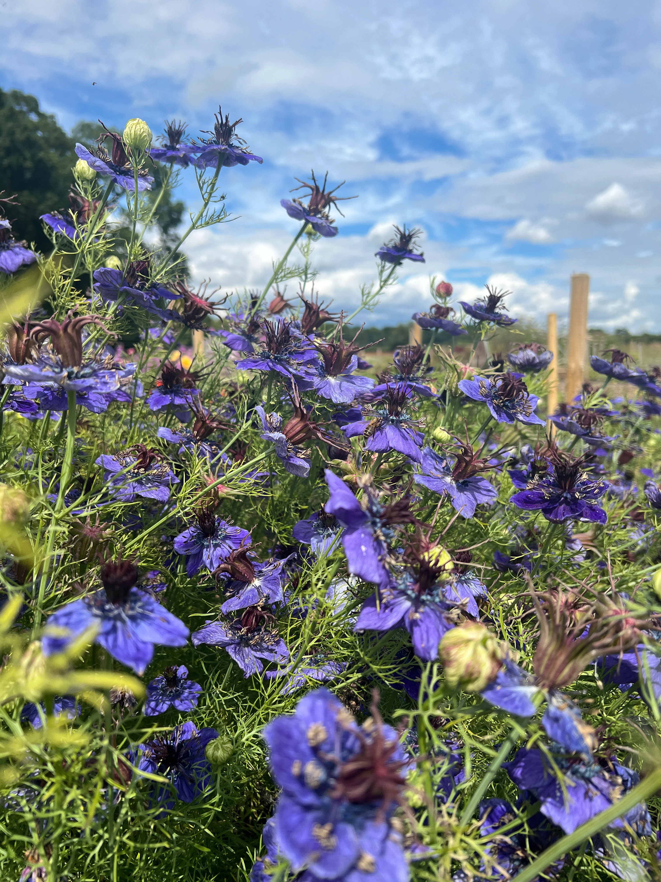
For the flower bud near (471, 656), the width is 2.0 centimetres.
The purple flower near (117, 619) has a width of 4.4 centimetres.
